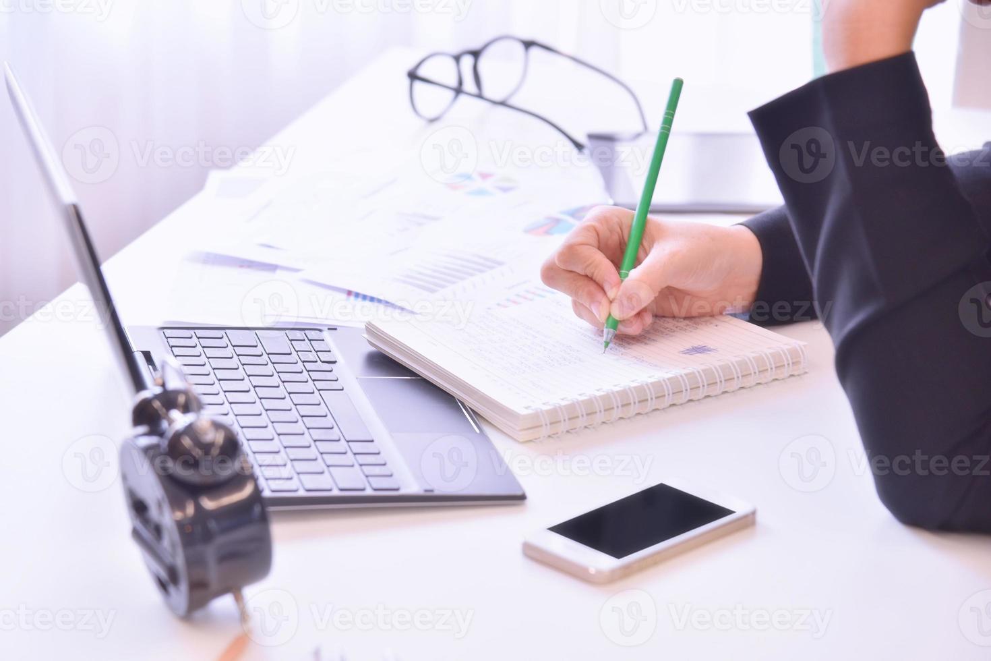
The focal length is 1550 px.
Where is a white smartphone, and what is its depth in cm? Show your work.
Pixel: (638, 530)
Edge pixels: (523, 552), (753, 506)
Span in the image = sqrt((753 - 523)**2 + (552 - 506)**2) = 235 px
Actual span ~ 9.3 cm
Depth = focal length * actual span / span in the image = 1550 * 9.3 / 235 = 61.3 cm
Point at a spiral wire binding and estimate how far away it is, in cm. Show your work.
Pixel: (669, 390)
Edge pixels: (540, 421), (807, 354)
Span in the image = sqrt((807 - 540)**2 + (421 - 354)**2) = 275 px
Actual span ~ 12.8 cm
Depth = focal length * actual span / span in the image = 1550 * 12.8 / 275 = 72.1 cm
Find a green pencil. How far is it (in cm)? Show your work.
Pixel: (644, 201)
Edge pixels: (603, 352), (680, 78)
Span in the image = sqrt((680 - 603)**2 + (352 - 78)**2) = 285 px
Actual span ~ 14.7 cm
Depth = focal length * actual span / span in the image = 1550 * 14.7 / 285 = 79.9 cm
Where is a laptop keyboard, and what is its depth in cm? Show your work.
Pixel: (284, 407)
Edge pixels: (183, 328), (396, 491)
Span in the image = sqrt((396 - 183)**2 + (491 - 328)**2) = 268 px
Actual span ~ 11.9 cm
Depth = focal length * actual span / span in the image = 1550 * 11.9 / 268 = 68.8 cm
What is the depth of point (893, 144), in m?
0.655
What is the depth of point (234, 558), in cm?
54.8
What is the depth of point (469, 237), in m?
0.947
